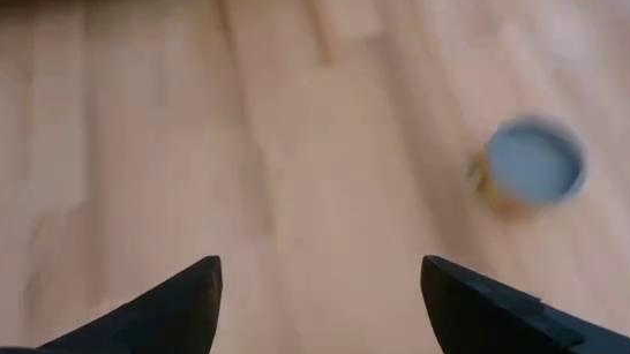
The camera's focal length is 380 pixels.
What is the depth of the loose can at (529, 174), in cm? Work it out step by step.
Physical span ≈ 6.4 cm
Endpoints: (510, 121), (541, 207)
Span in the image = √((541 - 510)² + (207 - 121)²) = 91 px
Depth = focal length × physical span / span in the image = 380 × 6.4 / 91 = 26.7 cm
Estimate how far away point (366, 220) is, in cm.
27.6
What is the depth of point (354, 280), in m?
0.26
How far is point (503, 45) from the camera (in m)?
0.33
